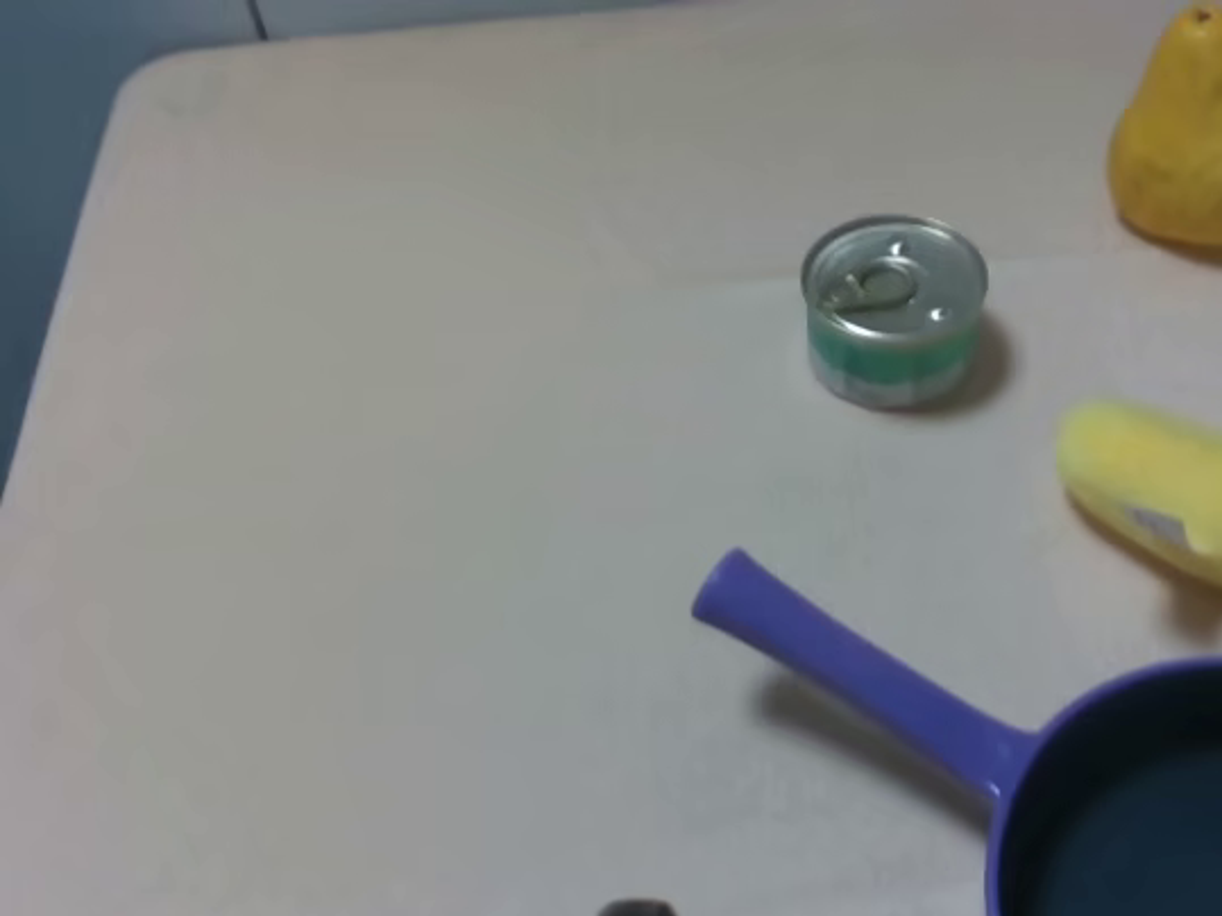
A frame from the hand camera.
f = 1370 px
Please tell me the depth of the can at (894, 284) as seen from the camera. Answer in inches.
Seen from the camera, the can at (894, 284) lies at a depth of 18.8 inches.
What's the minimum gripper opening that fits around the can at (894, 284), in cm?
The physical width of the can at (894, 284) comes out to 5.8 centimeters.
